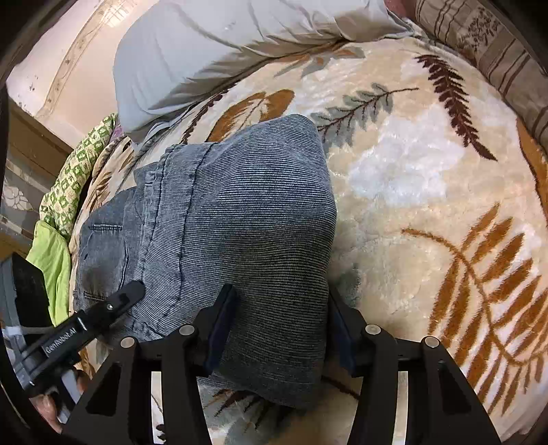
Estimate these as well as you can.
> Tell me how far into the scene the point at (x=368, y=183) sits, measured from the camera.
5.5 inches
> Relative to the camera, is the point at (x=150, y=131) farther off than the point at (x=119, y=299)?
Yes
> Which object lies further away from the lens, the fern-print blanket located at (x=428, y=178) or the point at (x=167, y=190)?
The point at (x=167, y=190)
> Need the farther of the point at (x=410, y=215) and the point at (x=209, y=313) from the camera.
The point at (x=410, y=215)
> Distance of the point at (x=154, y=176) from the lens?
7.8 inches
> If I drew a straight line from the fern-print blanket located at (x=428, y=178) to the point at (x=209, y=313), how long would it be?
6.4 inches
